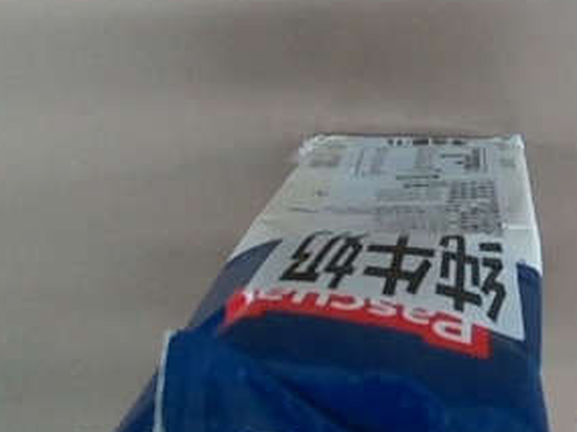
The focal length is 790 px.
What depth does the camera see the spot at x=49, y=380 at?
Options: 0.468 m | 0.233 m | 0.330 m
0.330 m
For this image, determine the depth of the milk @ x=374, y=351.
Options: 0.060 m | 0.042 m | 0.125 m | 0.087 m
0.125 m
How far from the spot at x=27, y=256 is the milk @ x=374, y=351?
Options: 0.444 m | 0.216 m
0.216 m
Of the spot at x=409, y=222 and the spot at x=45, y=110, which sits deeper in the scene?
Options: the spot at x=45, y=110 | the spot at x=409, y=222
the spot at x=45, y=110
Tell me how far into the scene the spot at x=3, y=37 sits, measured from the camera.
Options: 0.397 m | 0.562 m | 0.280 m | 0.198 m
0.280 m
